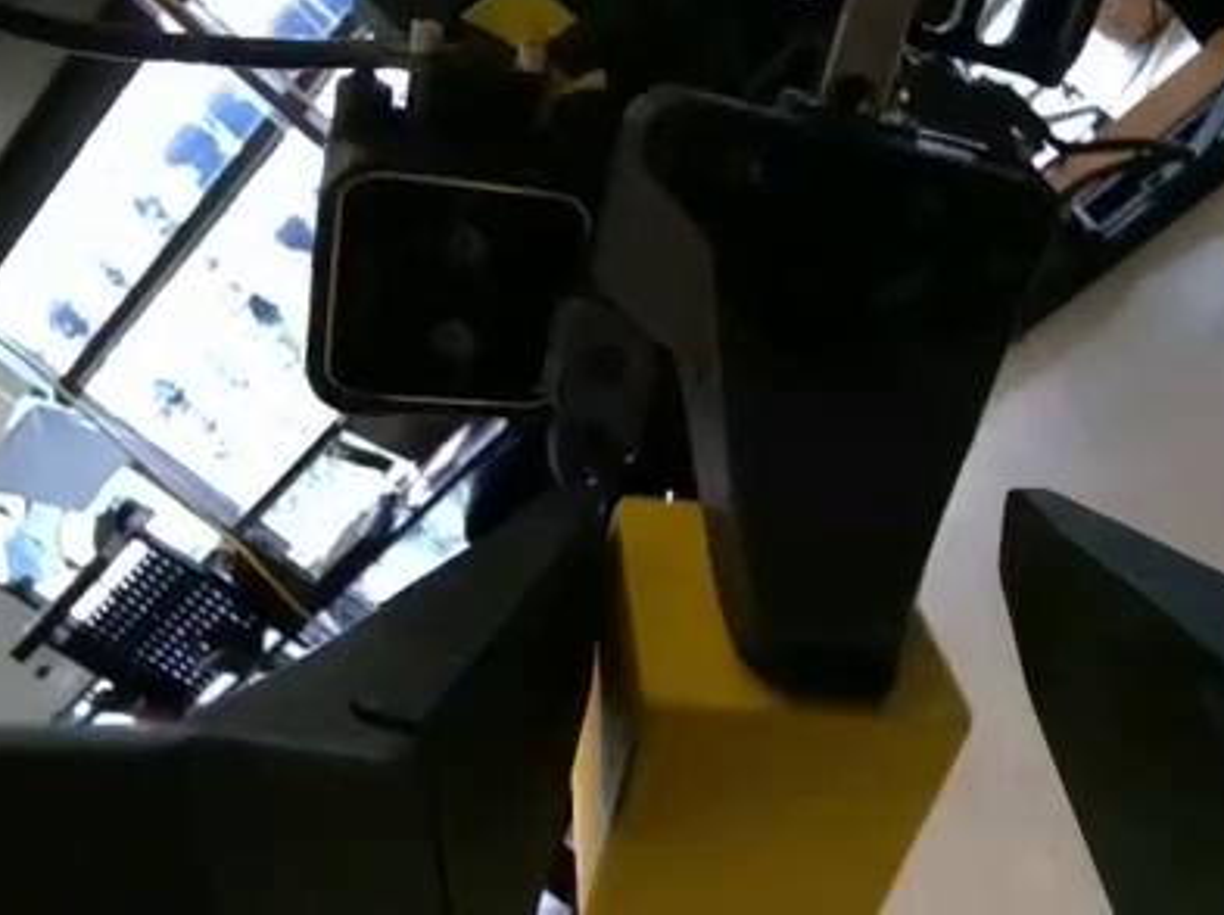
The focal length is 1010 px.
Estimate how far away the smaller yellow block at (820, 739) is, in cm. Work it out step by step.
Real size ≈ 3.3 cm
Endpoints: (594, 701), (950, 761)
Size in the image = √((950 − 594)² + (761 − 701)²) = 361 px
Distance = focal length × real size / size in the image = 1010 × 3.3 / 361 = 9.2 cm
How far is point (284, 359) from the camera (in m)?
3.501
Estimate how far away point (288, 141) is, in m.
3.312
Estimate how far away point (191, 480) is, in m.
3.578
